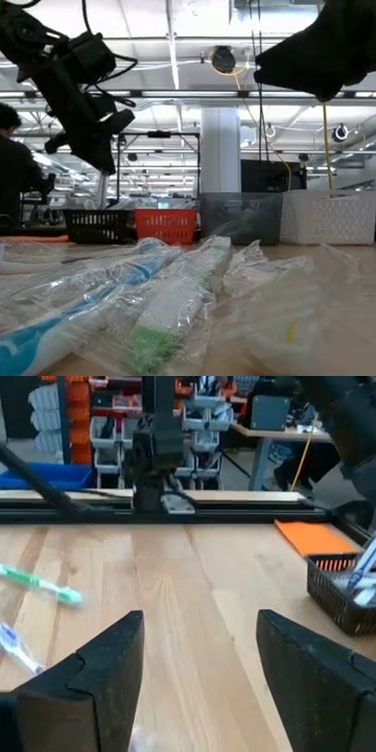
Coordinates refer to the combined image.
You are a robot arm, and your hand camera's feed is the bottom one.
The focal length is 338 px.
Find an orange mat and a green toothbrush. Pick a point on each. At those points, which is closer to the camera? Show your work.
Orange mat: at (316, 538), depth ≈ 59.3 cm
Green toothbrush: at (29, 581), depth ≈ 42.9 cm
Comparison: 42.9 < 59.3
Closer to the camera: green toothbrush
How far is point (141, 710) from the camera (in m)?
0.287
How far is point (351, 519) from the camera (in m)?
0.646
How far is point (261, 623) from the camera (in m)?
0.102
